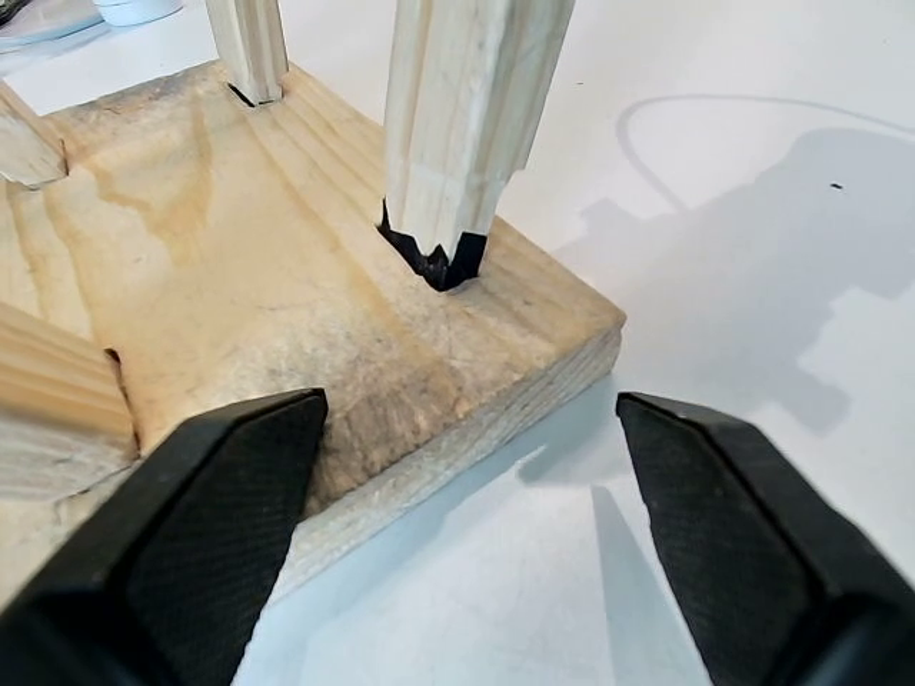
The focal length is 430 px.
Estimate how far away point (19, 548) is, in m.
0.081
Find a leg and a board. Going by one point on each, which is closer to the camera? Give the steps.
Leg: pixel (246, 25), depth ≈ 18.2 cm
Board: pixel (208, 243), depth ≈ 13.1 cm
Comparison: 13.1 < 18.2
Closer to the camera: board
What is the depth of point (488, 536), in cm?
11.2
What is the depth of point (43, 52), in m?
0.360
